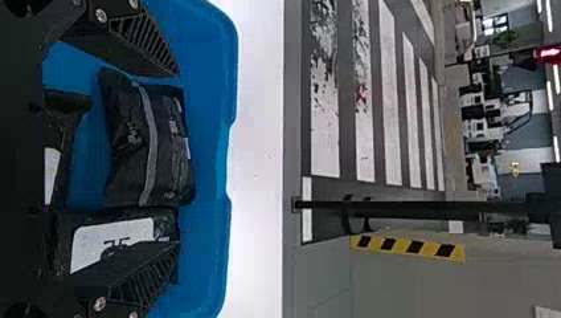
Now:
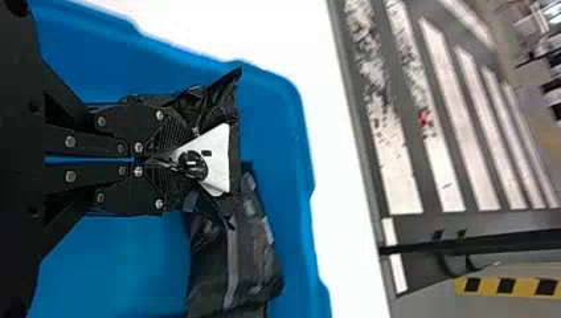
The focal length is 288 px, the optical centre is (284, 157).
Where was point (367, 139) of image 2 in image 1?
[304, 103]
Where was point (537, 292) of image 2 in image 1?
[408, 250]
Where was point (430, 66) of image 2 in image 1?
[377, 46]
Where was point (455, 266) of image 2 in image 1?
[355, 226]
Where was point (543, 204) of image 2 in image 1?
[434, 186]
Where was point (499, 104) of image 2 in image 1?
[425, 96]
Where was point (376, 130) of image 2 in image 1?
[314, 95]
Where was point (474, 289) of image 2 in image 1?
[364, 245]
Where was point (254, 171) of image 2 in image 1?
[183, 98]
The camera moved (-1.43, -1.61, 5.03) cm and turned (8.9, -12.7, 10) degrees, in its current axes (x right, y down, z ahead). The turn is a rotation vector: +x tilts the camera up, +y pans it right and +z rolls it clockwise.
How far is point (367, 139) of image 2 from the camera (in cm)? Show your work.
Match in image 1: (304, 103)
Lens distortion: small
With the camera's turn undone = (304, 103) rotated by (-8.9, 12.7, -10) degrees = (363, 139)
Parallax in x = 363 - 367 = -4 px, too small to triangulate
Estimated depth: about 191.4 cm
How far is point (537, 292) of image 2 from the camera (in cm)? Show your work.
Match in image 1: (408, 250)
Lens distortion: small
With the camera's turn undone = (408, 250) rotated by (-8.9, 12.7, -10) degrees = (528, 286)
Parallax in x = 528 - 537 = -9 px, too small to triangulate
Estimated depth: about 166.1 cm
